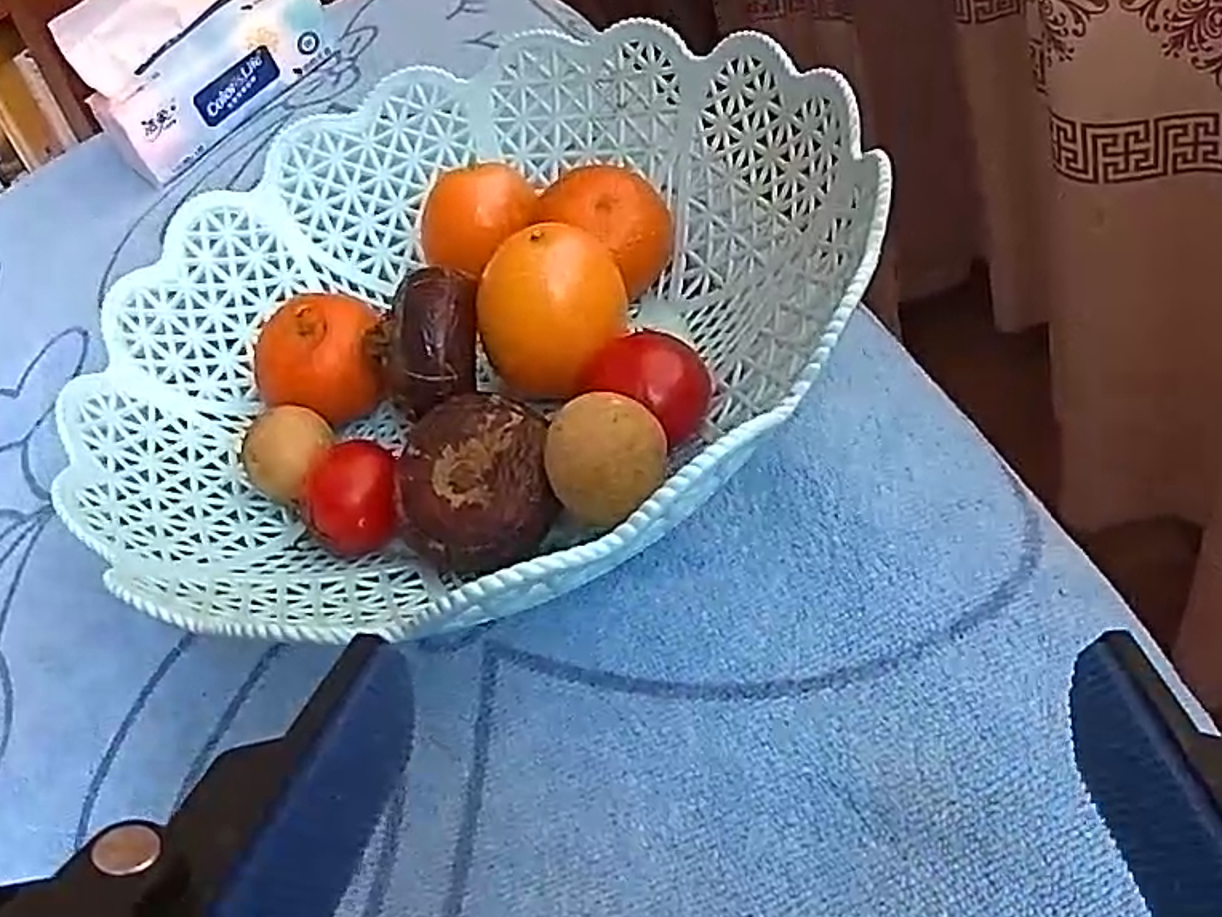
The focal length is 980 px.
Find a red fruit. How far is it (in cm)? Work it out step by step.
Pixel: (650, 368)
Opposite edges: (601, 348), (705, 412)
Size in pixels = sqrt((705 - 601)^2 + (412 - 348)^2) = 122 px
Real size ≈ 2.8 cm
Distance = focal length * real size / size in pixels = 980 * 2.8 / 122 = 22.5 cm
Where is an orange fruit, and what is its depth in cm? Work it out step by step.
Pixel: (552, 296)
Opposite edges: (495, 367), (600, 242)
Size in pixels = sqrt((600 - 495)^2 + (367 - 242)^2) = 163 px
Real size ≈ 3.9 cm
Distance = focal length * real size / size in pixels = 980 * 3.9 / 163 = 23.4 cm
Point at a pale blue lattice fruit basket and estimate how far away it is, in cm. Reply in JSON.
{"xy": [765, 173], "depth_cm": 26.0}
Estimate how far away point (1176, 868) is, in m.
0.078
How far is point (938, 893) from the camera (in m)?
0.139
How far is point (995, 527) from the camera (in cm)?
19.5
